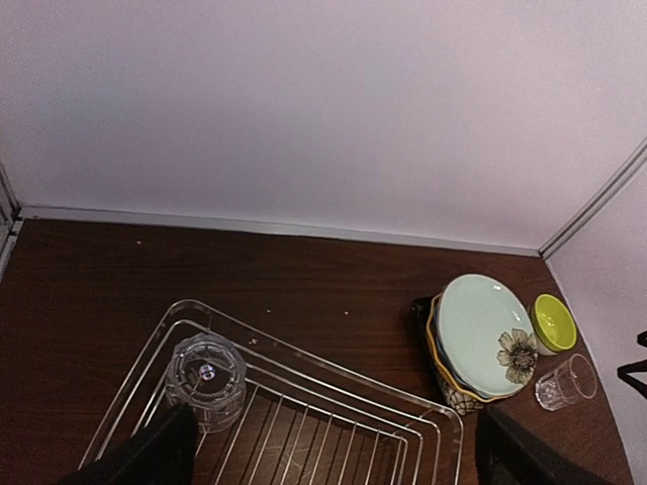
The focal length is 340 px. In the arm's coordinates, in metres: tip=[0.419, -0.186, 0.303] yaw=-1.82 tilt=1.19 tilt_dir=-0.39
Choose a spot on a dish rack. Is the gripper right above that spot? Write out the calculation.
Dish rack: pixel (317, 423)
Where the gripper would land: (241, 478)
Gap right in the image ≈ 0.081 m
Gap up in the image ≈ 0.074 m
Image right, in the arm's axes = (cos(yaw), sin(yaw)) = (cos(-1.82), sin(-1.82)) = (-0.247, -0.969)
Image up, in the arm's axes = (-sin(yaw), cos(yaw)) = (0.969, -0.247)
Move = gap right × image right + gap up × image up = 0.081 × (-0.247, -0.969) + 0.074 × (0.969, -0.247) = (0.052, -0.097) m
New position = tip + move = (0.419, -0.186) + (0.052, -0.097) = (0.471, -0.283) m
Length of the move = √(0.052² + (-0.097)²) = 0.110 m
Lined up (within 0.02 m)? 0.110 ≥ 0.02, so no
